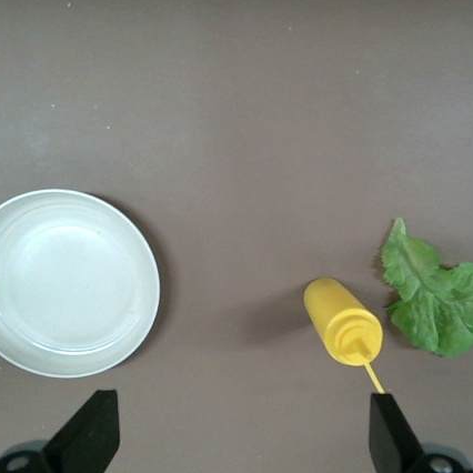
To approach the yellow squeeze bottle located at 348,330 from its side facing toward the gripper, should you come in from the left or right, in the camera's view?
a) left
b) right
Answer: a) left
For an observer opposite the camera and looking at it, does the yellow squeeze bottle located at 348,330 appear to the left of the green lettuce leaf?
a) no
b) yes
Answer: a) no
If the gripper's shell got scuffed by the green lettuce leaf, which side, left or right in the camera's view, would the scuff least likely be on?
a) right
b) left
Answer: b) left
